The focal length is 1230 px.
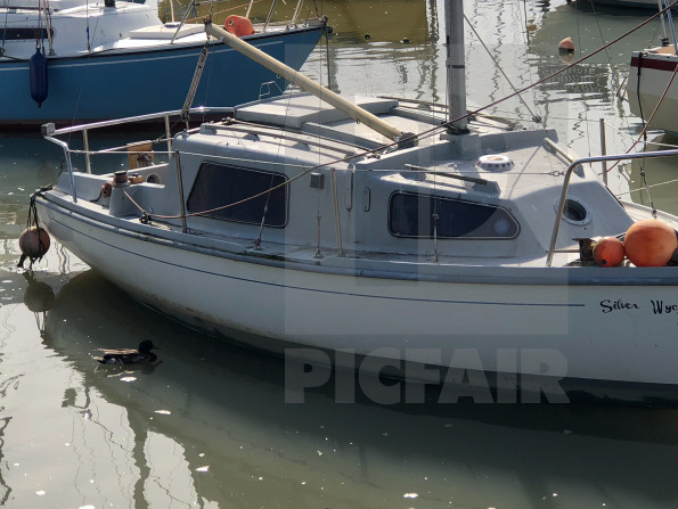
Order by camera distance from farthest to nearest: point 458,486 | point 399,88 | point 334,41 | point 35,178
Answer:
1. point 334,41
2. point 399,88
3. point 35,178
4. point 458,486

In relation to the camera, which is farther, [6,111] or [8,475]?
[6,111]

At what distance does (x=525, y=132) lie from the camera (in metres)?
10.2

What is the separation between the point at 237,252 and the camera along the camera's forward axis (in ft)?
32.7

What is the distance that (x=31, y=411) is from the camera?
10.0 meters

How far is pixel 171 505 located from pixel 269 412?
1419 millimetres

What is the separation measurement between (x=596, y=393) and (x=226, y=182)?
3637 millimetres

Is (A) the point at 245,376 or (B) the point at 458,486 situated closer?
(B) the point at 458,486

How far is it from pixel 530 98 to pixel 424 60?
381 centimetres

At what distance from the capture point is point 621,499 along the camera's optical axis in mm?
8296

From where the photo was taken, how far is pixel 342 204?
9730 millimetres

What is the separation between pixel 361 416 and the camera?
9600mm

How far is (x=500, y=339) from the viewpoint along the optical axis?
896cm

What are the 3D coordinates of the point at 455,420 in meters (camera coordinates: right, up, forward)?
(0.88, -1.26, 9.41)

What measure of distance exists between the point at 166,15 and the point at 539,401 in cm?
1947

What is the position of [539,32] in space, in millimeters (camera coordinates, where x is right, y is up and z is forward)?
(4012, 4446, 24256)

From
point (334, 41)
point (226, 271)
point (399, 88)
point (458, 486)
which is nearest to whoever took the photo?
point (458, 486)

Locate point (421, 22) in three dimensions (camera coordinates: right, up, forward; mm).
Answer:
(1733, 4932, 25846)

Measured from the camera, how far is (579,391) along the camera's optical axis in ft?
29.7

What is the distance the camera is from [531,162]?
9793 millimetres

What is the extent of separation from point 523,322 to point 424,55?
47.2 ft

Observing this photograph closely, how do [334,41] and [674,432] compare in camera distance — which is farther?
[334,41]

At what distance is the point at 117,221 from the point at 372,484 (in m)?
3.85
